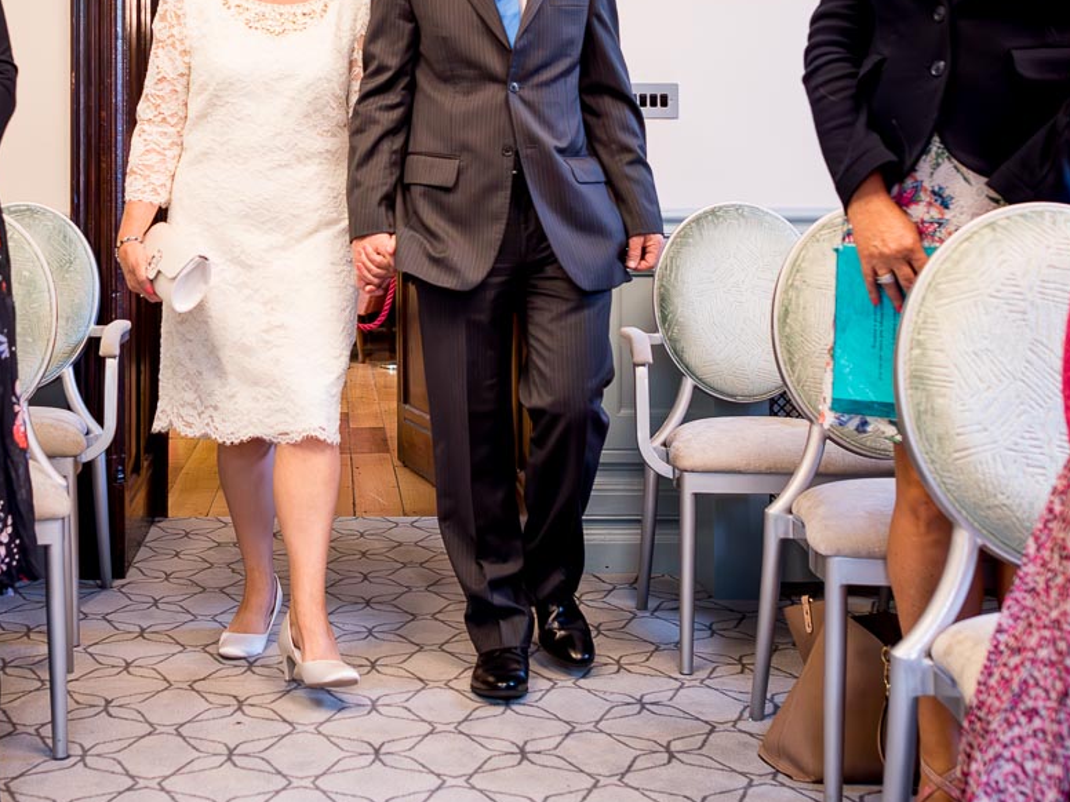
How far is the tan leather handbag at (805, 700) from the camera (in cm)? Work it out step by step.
Edges: (820, 601), (820, 783)
Real size ≈ 29.2 cm
Size in pixels = 783 - 601 = 182 px
Focal length ≈ 1460 px
Distance = focal length · real size / size in pixels = 1460 · 29.2 / 182 = 234.2 cm
